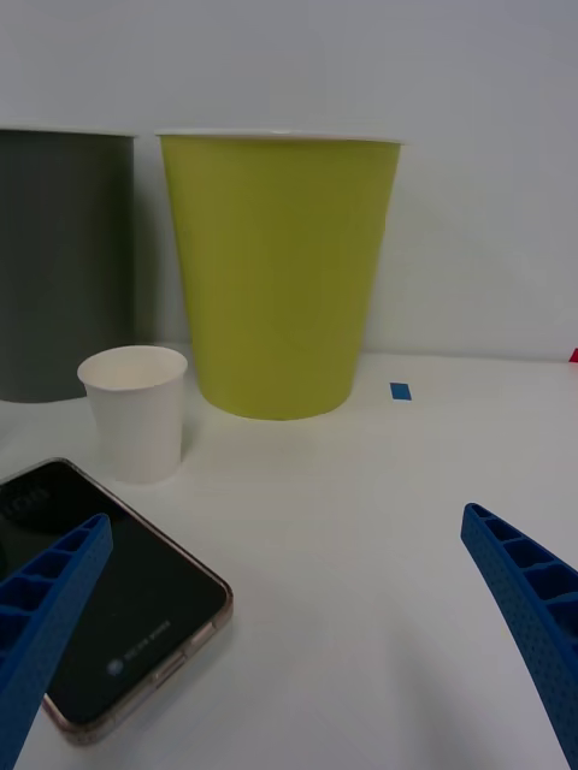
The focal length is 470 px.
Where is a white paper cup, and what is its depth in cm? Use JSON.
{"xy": [137, 404], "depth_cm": 30.0}
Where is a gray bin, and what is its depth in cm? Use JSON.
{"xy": [65, 218], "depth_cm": 37.6}
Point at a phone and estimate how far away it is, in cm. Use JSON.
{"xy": [149, 605], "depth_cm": 20.4}
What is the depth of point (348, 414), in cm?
44.1
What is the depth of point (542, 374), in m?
0.537
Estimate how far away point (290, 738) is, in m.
0.194
